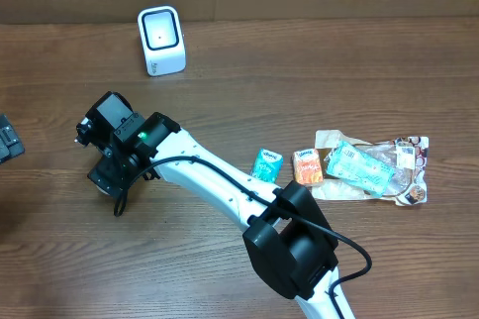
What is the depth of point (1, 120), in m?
0.689
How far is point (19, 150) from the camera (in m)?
0.686
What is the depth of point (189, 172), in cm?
56.9
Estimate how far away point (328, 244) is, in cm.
53.9
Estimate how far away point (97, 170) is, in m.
0.794
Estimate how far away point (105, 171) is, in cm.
77.8
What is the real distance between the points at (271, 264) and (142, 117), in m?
0.304
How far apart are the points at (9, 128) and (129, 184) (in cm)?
21.8
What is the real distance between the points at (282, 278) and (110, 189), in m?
0.384
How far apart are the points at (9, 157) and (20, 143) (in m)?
0.031
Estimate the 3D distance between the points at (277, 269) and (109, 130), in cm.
33.5
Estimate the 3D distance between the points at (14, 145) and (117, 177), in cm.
18.1
